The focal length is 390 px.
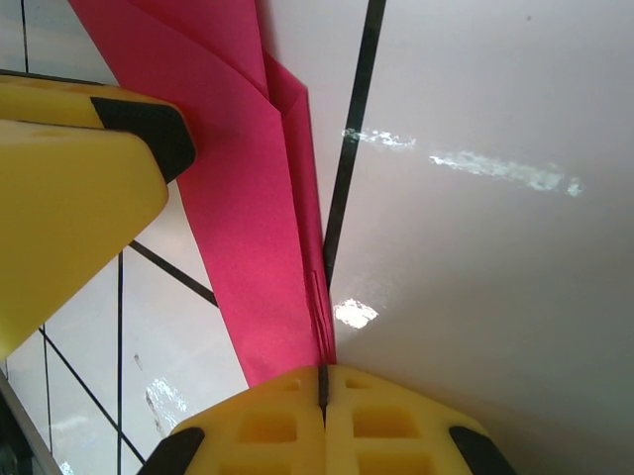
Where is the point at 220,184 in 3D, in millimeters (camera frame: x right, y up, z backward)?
(-25, 15, -103)

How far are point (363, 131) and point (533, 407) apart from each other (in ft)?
0.192

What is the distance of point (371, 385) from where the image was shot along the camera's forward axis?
7.7 cm

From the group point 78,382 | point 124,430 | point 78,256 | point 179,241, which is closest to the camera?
point 78,256

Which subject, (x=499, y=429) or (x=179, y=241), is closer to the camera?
(x=499, y=429)

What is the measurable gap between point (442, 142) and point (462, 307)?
0.097ft

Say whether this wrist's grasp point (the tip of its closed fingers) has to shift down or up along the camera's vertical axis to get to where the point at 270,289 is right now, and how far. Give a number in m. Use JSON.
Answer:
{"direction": "up", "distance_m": 0.022}

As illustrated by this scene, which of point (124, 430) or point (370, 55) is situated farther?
point (124, 430)

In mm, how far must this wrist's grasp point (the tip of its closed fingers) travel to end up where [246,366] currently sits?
28

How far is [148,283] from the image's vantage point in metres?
0.145

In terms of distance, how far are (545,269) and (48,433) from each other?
0.336 meters

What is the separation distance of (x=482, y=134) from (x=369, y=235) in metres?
0.029

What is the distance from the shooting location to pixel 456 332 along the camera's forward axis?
72 mm

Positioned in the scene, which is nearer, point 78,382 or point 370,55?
point 370,55

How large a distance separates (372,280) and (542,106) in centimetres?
4.3

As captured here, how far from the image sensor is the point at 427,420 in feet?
0.212

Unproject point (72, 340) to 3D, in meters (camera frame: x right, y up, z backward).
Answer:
(-0.132, -0.054, -0.210)

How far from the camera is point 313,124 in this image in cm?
8.6

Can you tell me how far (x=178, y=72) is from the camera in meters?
0.101

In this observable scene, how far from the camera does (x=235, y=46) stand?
8.9 cm

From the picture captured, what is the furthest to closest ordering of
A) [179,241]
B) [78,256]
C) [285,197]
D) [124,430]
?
[124,430] → [179,241] → [285,197] → [78,256]

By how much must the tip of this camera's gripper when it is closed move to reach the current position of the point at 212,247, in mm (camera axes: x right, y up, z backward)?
(-32, 33, -18)

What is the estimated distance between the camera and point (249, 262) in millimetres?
101

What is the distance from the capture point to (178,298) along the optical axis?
5.23 inches

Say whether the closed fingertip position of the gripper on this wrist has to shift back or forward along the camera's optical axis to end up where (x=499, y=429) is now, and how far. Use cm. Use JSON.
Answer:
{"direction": "back", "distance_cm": 2.3}

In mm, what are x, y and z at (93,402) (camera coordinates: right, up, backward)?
(-117, -84, -204)

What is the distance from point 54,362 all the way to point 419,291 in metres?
0.251
